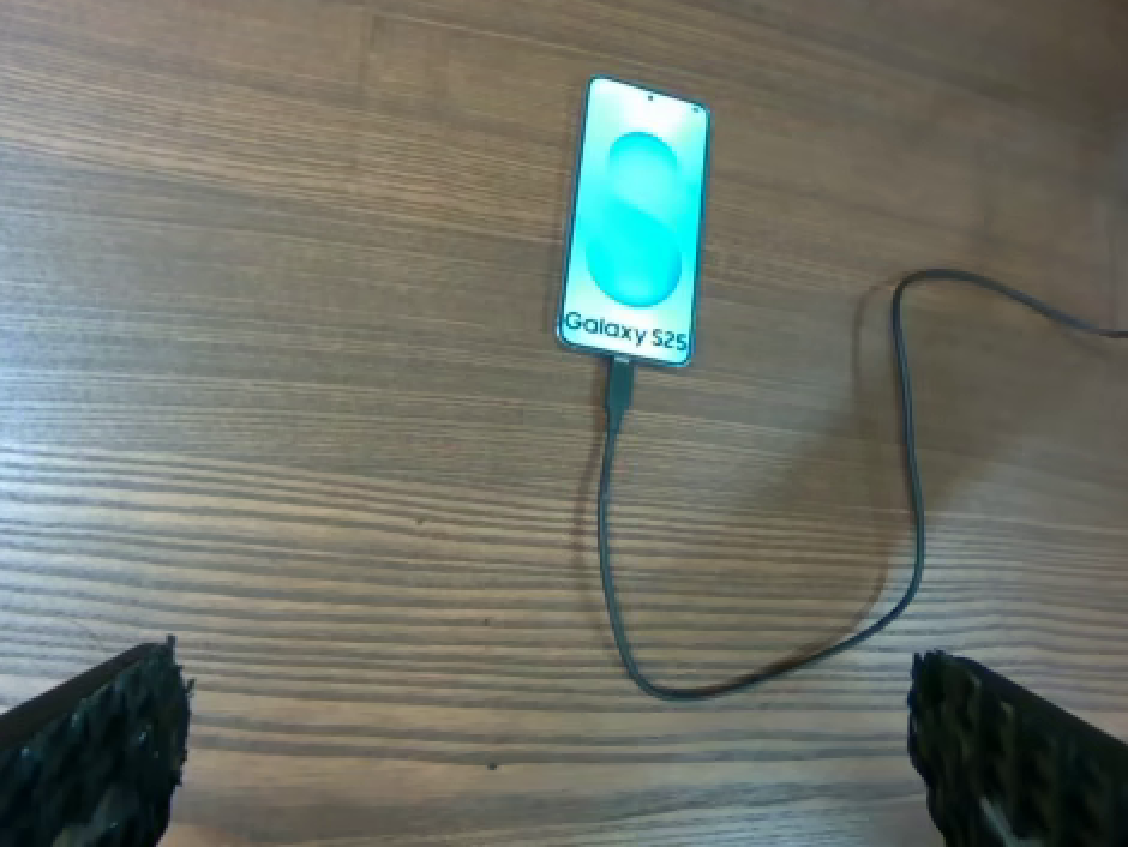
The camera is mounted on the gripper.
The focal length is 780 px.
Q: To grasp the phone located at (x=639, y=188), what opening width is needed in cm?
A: Approximately 6.6 cm
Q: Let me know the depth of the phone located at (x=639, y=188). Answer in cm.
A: Approximately 39.5 cm
